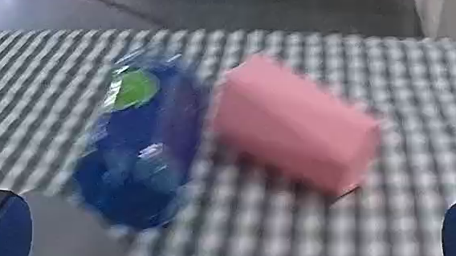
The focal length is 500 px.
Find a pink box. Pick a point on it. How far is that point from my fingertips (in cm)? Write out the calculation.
Where the fingertips would meet: at (242, 191), depth ≈ 12.9 cm
Pink box: at (272, 115), depth ≈ 29.9 cm
Ahead = object depth − fingertip depth = 29.9 − 12.9 = 17.0 cm
Right of the fingertips ≈ 1.9 cm
Down from the fingertips ≈ 0.0 cm
Total distance = √(ahead² + right² + down²) = √(17.0² + 1.9² + 0.0²) = 17.1 cm
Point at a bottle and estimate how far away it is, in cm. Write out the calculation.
Pixel: (143, 144)
Opposite edges: (96, 121), (194, 158)
Size in the image = √((194 − 96)² + (158 − 121)²) = 105 px
True size ≈ 5.9 cm
Depth = focal length × true size / size in the image = 500 × 5.9 / 105 = 28.1 cm
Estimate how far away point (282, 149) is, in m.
0.296
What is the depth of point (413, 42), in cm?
45.7
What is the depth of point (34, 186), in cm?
31.2
